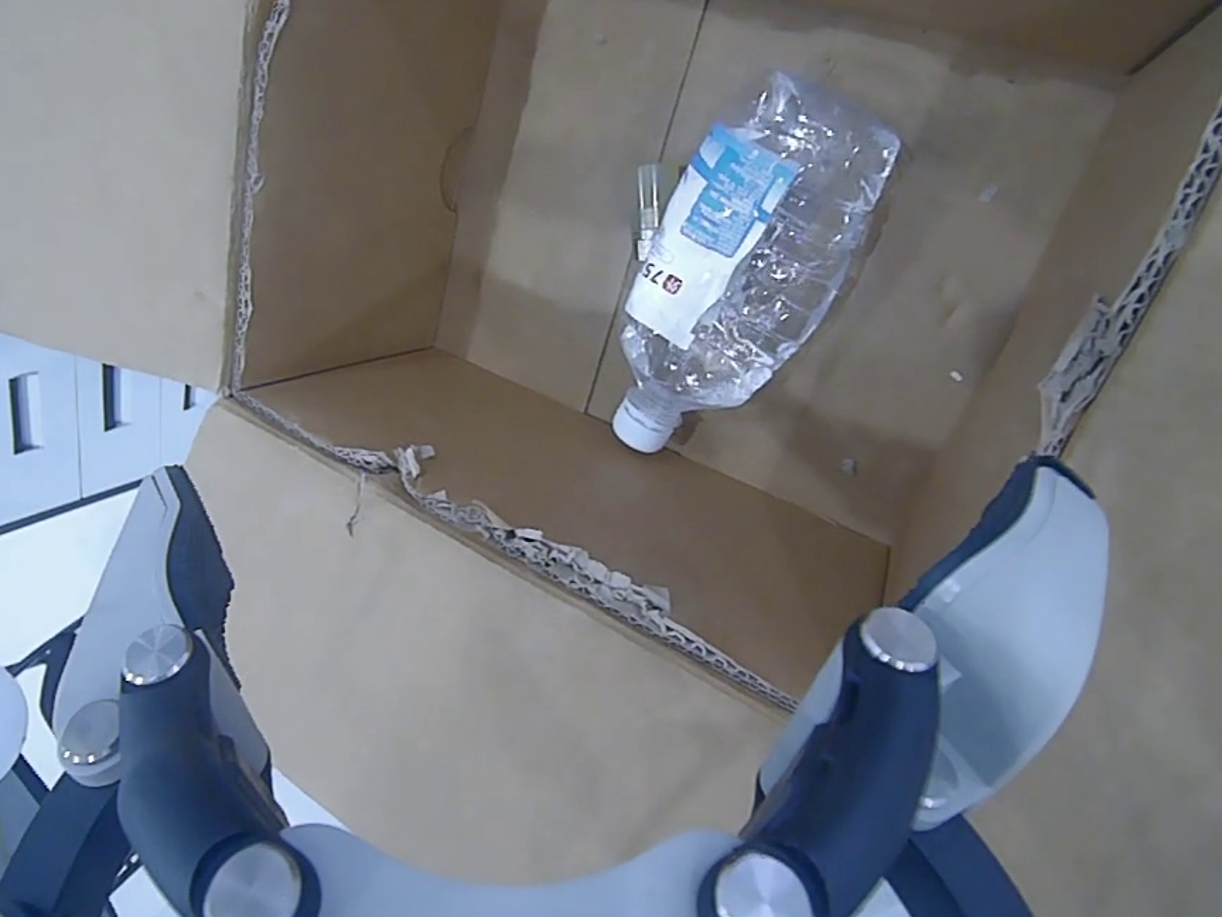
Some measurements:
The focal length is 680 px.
What's the minimum gripper opening that fits around the bottle @ column 765, row 220, in centimeters? 8.5
The cardboard box @ column 326, row 91 from the bottle @ column 765, row 220, distance, in centimeters? 20.3
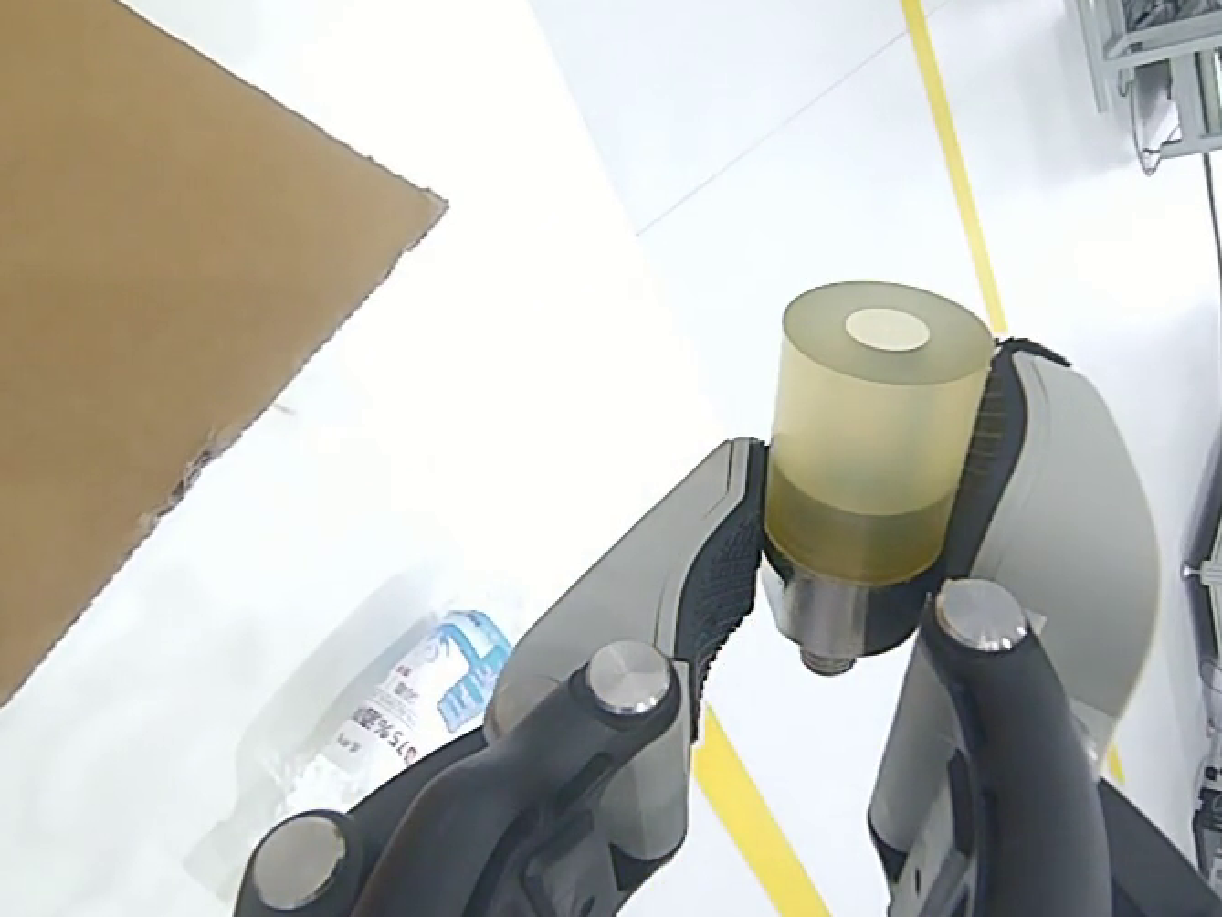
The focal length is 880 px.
What's the minimum gripper opening that fits around the yellowish cylinder @ column 884, row 368, in centimeters? 2.2
